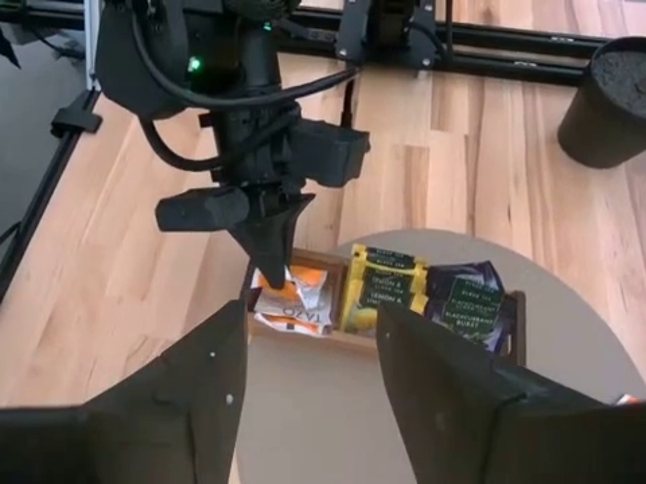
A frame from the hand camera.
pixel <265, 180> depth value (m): 0.303
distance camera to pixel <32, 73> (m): 1.609
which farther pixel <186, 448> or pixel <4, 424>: pixel <186, 448>
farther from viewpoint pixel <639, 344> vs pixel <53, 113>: pixel <53, 113>
